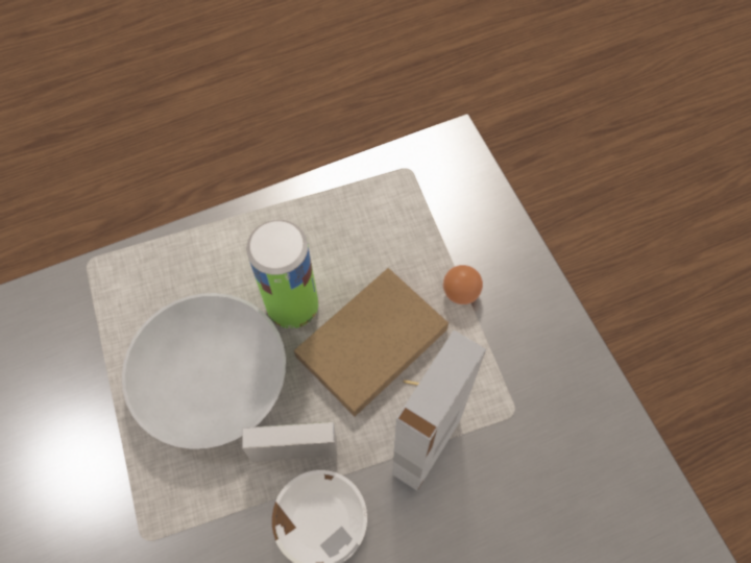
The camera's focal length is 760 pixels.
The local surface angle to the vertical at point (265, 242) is 90 deg.
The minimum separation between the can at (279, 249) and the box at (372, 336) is 1.6 centimetres.
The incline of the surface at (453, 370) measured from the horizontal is 0 deg.
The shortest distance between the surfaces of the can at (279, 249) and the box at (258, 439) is 11.0 centimetres.
